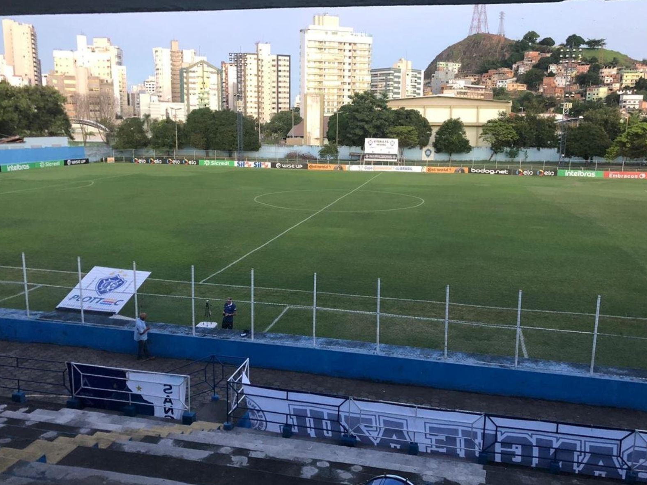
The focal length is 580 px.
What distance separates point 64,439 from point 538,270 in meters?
17.8

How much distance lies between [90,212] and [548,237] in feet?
84.1

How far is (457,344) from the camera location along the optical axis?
587 inches

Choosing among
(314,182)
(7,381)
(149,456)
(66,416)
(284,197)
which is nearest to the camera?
(149,456)

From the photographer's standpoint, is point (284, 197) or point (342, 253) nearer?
point (342, 253)

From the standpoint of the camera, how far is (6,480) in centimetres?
703

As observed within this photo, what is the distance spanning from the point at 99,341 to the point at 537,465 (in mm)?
10702

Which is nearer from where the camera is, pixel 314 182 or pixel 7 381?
pixel 7 381

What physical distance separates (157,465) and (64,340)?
7868mm

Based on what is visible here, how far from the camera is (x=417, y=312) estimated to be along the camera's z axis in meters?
17.1

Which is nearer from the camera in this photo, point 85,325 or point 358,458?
point 358,458

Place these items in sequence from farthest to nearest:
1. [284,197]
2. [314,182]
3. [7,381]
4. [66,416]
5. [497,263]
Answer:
[314,182], [284,197], [497,263], [7,381], [66,416]

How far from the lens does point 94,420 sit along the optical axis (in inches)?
400

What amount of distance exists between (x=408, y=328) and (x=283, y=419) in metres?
6.24

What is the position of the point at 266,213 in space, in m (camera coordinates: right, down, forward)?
(-3.40, -1.75, 34.95)

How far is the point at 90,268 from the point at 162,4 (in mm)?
17636

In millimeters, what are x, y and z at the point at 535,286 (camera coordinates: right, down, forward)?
(7321, 1529, 19850)

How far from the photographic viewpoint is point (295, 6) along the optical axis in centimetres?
529

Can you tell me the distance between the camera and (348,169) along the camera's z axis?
71.8m

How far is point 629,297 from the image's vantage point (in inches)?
736

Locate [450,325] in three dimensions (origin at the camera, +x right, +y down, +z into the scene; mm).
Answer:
(3583, 2341, 16295)

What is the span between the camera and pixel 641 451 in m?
8.69

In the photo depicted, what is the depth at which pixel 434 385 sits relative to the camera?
42.1 ft
